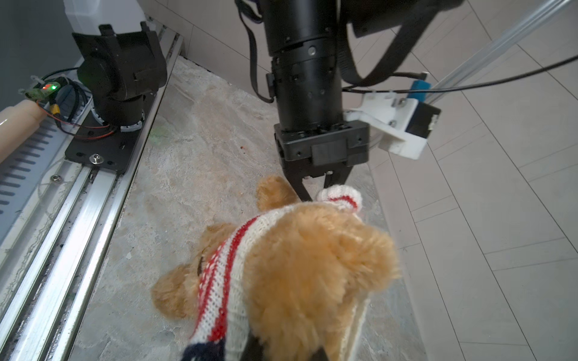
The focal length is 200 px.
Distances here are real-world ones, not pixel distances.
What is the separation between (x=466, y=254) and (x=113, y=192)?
0.786 meters

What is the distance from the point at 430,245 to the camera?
1.956 feet

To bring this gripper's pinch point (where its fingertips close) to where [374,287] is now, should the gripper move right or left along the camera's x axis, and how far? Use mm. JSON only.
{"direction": "right", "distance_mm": 38}

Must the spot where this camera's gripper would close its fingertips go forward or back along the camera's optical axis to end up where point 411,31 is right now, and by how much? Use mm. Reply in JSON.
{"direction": "forward", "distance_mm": 19}

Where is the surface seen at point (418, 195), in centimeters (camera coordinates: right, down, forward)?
(45.5, 0.3, 65.7)

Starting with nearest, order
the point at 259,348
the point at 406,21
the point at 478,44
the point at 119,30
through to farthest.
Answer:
the point at 259,348, the point at 406,21, the point at 119,30, the point at 478,44

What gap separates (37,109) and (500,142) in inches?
36.44

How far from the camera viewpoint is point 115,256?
274 mm

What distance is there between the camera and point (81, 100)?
32.2 cm

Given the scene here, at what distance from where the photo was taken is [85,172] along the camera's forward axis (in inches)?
11.53

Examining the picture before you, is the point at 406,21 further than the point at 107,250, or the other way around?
the point at 107,250

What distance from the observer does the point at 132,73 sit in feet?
0.810

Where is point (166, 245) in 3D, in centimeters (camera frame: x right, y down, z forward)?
(-17.2, 7.3, 31.1)

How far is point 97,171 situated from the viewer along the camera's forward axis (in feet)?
1.003

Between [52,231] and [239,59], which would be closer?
[52,231]

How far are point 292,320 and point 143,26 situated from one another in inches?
13.12

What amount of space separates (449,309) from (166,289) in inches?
26.46

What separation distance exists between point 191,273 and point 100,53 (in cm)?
27.5

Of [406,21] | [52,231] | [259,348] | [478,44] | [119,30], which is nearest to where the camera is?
[259,348]

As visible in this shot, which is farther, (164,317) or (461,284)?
(461,284)

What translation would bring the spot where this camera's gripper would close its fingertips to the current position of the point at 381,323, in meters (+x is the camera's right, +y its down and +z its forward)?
(0.248, 0.237, 0.390)

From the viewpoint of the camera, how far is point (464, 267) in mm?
524

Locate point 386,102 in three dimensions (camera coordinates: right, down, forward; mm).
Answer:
(100, -79, 186)

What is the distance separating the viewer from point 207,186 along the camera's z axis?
0.389 meters

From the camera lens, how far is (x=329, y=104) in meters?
0.157

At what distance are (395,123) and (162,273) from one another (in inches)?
13.38

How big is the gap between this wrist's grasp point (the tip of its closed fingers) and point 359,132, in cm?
12.1
